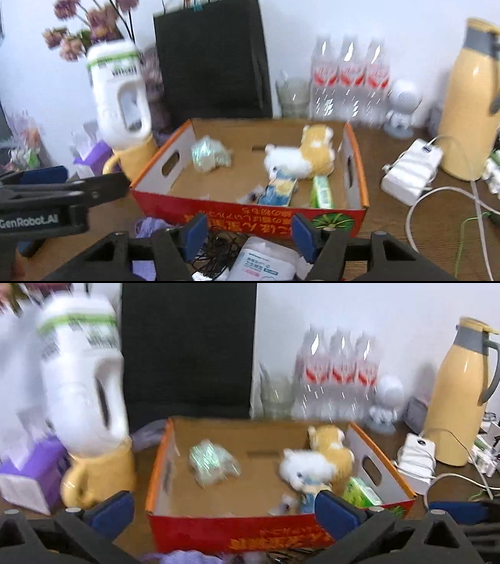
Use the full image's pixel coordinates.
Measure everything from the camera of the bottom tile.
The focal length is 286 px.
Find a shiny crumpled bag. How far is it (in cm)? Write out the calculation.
Location: (211, 461)
Opposite edges: (206, 439), (219, 480)
Size in pixels = √((219 - 206)² + (480 - 439)²) = 43 px
Actual size ≈ 6.5 cm
Distance = focal length · actual size / size in pixels = 286 · 6.5 / 43 = 43.2 cm
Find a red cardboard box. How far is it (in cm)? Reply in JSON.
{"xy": [246, 534], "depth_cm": 29.2}
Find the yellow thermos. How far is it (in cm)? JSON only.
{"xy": [463, 396], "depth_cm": 42.1}
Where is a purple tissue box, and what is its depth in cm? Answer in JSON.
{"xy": [33, 476], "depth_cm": 31.6}
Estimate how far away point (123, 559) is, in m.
0.065
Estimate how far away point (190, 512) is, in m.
0.375
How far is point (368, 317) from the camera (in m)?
0.565
